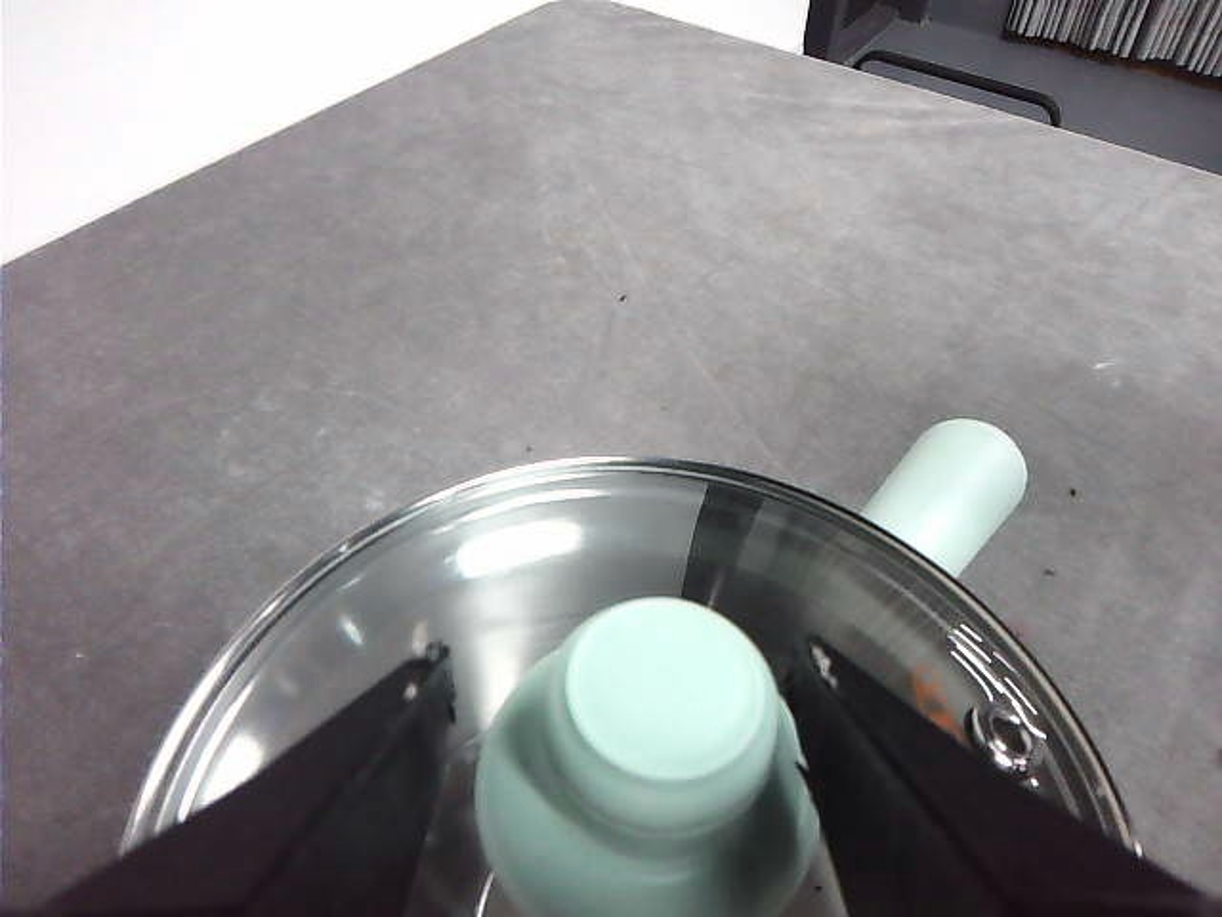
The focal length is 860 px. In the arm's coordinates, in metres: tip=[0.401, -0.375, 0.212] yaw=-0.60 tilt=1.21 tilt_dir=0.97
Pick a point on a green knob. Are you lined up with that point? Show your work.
Green knob: pixel (638, 715)
Spot straight below the gripper: (632, 668)
Offset right in the picture ≈ 0.001 m
Offset up in the picture ≈ -0.014 m
Picture right, in the arm's axes = (cos(yaw), sin(yaw)) = (cos(-0.60), sin(-0.60)) = (0.825, -0.565)
Picture up, in the arm's axes = (-sin(yaw), cos(yaw)) = (0.565, 0.825)
Move = offset right * picture right + offset up * picture up = 0.001 * (0.825, -0.565) + (-0.014) * (0.565, 0.825) = (-0.007, -0.012) m
New position = tip + move = (0.401, -0.375) + (-0.007, -0.012) = (0.394, -0.387) m
Distance to move = sqrt((-0.007)^2 + (-0.012)^2) = 0.014 m
Lined up (within 0.02 m)? 0.014 < 0.02, so yes
